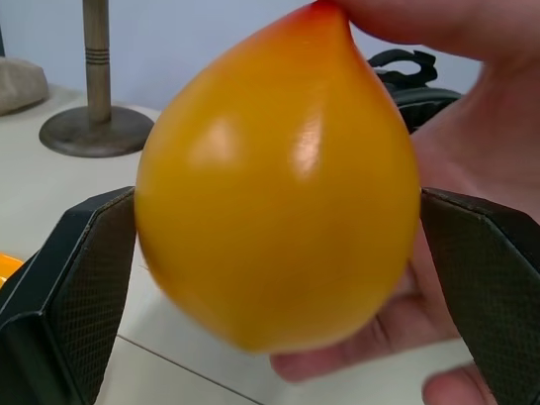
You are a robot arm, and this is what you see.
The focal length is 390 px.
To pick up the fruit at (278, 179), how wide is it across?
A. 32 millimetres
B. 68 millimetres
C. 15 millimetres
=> B
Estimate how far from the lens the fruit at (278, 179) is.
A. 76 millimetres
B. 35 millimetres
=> A
